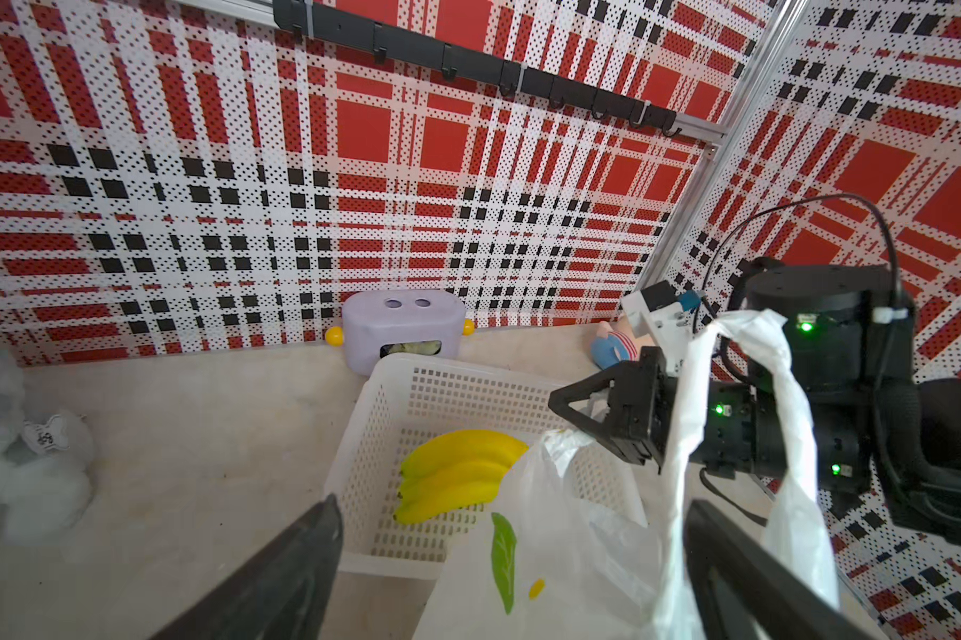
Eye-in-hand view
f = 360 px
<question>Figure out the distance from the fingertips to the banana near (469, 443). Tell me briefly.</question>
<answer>Around 0.368 m to the banana near (469, 443).</answer>
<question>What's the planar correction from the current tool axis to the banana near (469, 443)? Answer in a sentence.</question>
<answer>Move 0.048 m left and 0.246 m down.</answer>
